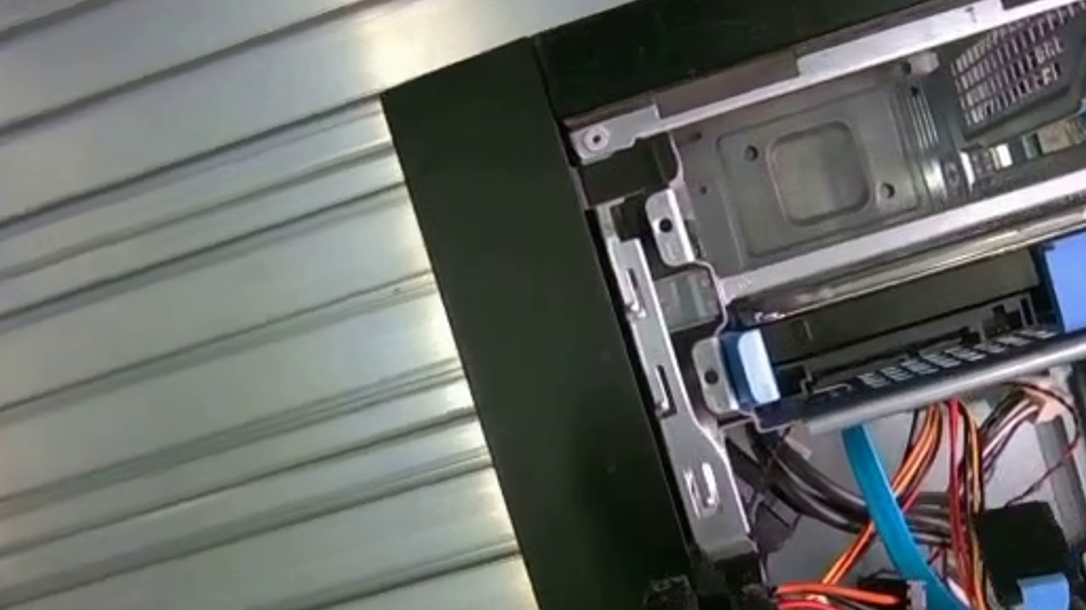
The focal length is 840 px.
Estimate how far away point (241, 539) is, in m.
0.372
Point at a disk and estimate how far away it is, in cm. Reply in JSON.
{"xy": [935, 351], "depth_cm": 19.5}
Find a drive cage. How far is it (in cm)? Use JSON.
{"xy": [821, 178], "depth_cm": 34.3}
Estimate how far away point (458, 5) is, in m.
0.356
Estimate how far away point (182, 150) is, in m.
0.367
